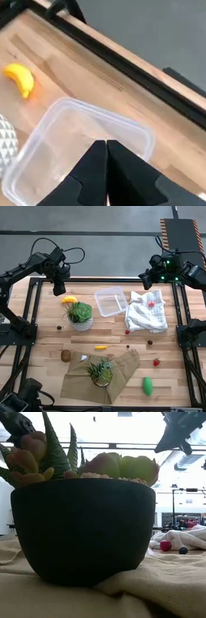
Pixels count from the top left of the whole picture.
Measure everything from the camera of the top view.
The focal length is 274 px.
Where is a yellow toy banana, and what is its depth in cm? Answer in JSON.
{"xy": [19, 79], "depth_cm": 53.2}
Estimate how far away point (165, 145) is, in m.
0.405
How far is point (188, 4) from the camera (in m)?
1.714
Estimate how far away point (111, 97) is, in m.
0.477
